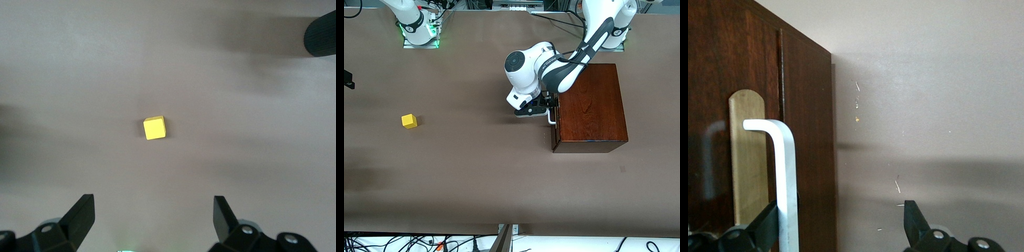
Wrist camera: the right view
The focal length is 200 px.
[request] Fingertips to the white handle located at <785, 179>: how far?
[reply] 5.6 centimetres, roughly.
